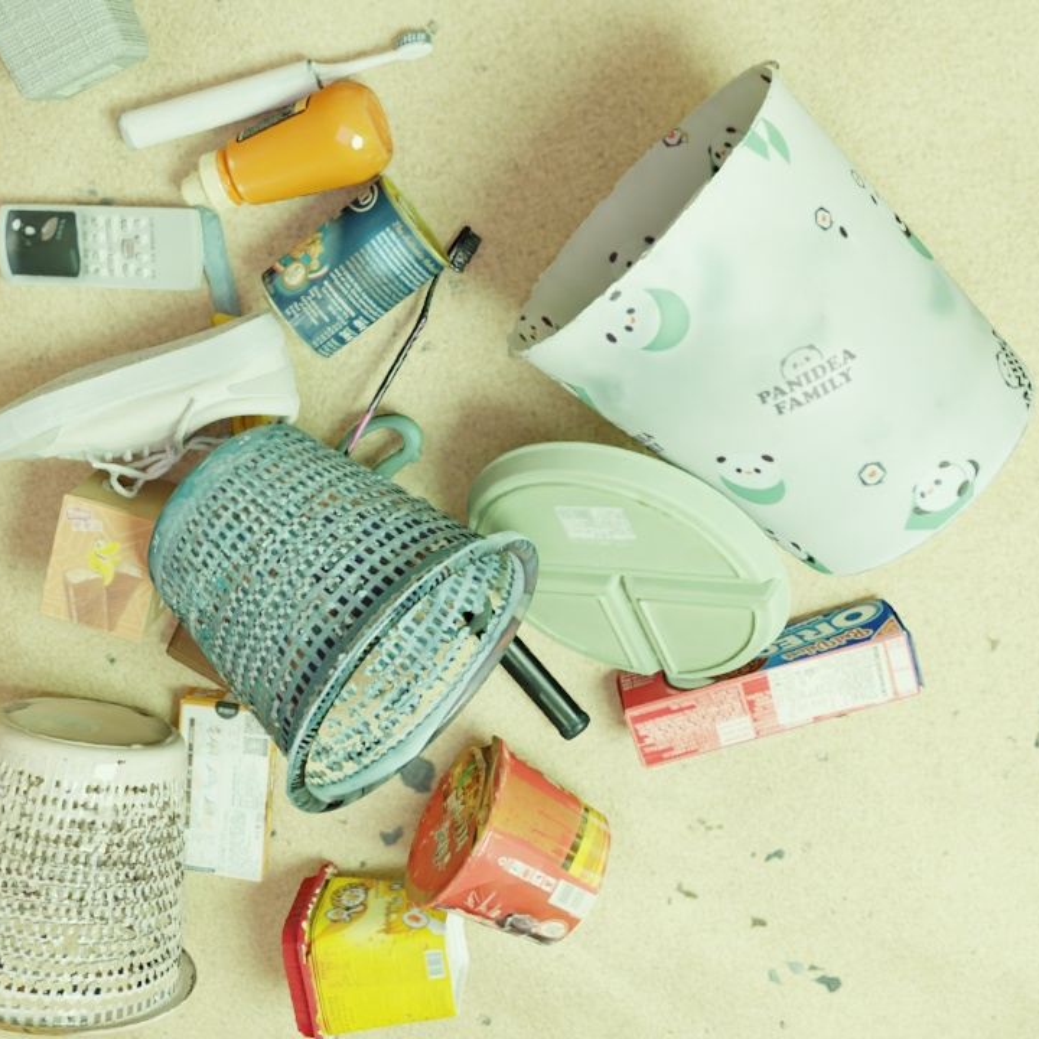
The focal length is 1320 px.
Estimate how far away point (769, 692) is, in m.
0.934
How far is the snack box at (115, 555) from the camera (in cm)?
96.8
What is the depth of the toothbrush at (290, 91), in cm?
90.0
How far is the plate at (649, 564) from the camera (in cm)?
89.7
